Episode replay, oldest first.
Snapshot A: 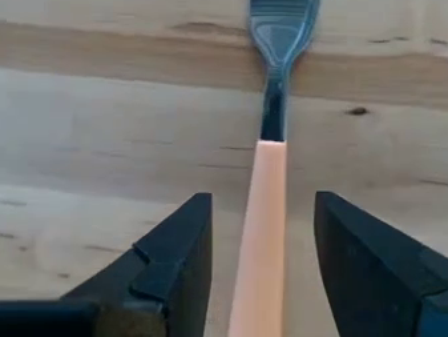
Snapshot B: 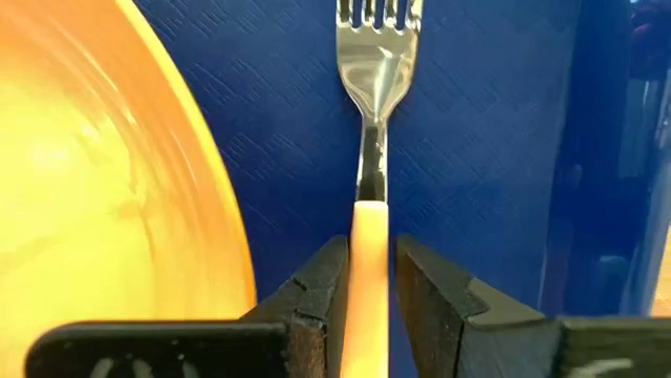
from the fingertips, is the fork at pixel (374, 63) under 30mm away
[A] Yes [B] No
B
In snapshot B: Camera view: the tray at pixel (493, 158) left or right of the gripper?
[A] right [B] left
A
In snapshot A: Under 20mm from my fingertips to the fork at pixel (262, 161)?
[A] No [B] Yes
A
